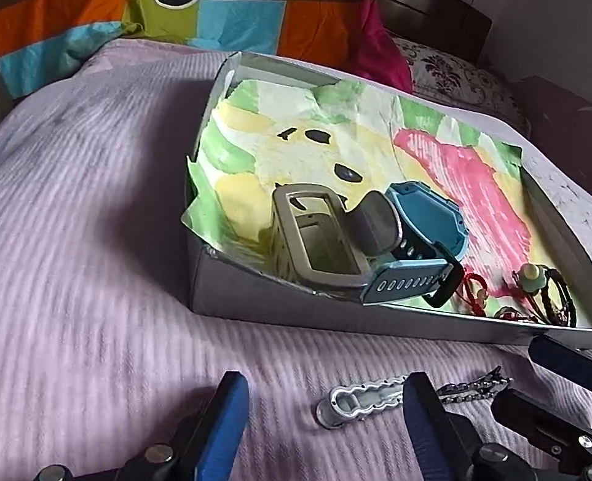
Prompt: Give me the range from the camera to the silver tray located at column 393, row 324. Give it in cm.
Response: 16.0 centimetres.

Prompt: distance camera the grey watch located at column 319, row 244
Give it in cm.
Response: 16.5 centimetres.

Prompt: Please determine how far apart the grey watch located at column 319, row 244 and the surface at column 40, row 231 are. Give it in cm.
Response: 11.9 centimetres.

